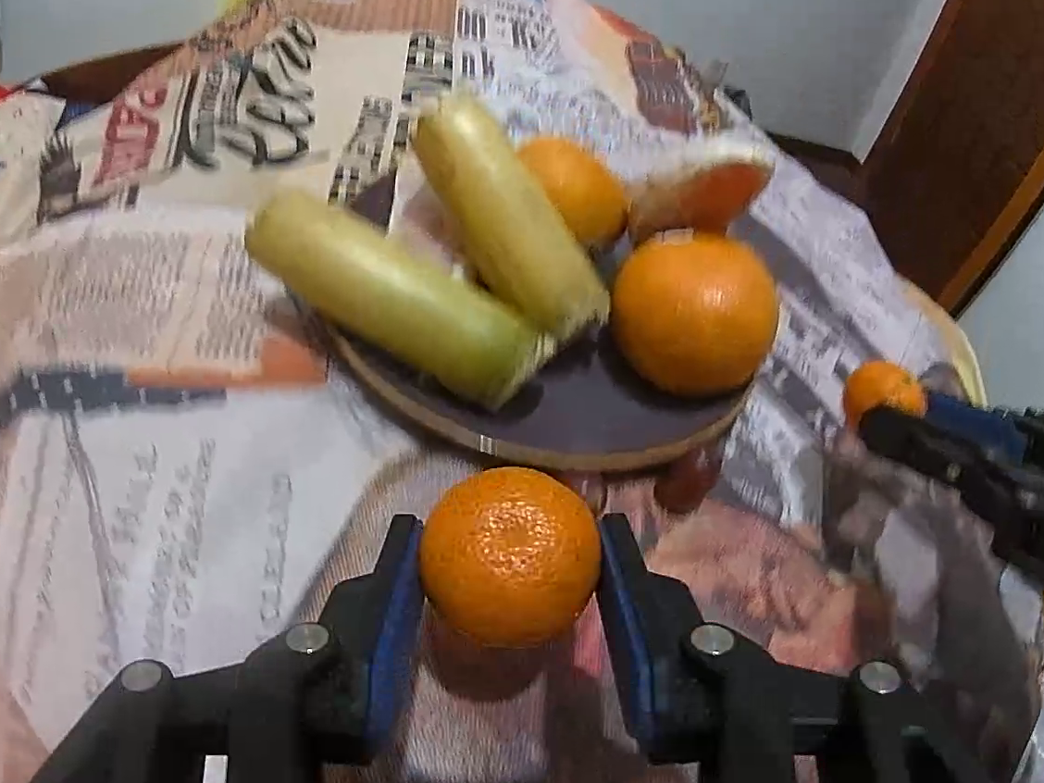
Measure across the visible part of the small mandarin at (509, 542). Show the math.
Physical size ≈ 3.7 cm
Endpoints: (509, 466), (509, 649)
Apparent size = 649 - 466 = 183 px
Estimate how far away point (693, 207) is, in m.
0.205
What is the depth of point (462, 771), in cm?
12.3
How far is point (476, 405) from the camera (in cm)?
19.7
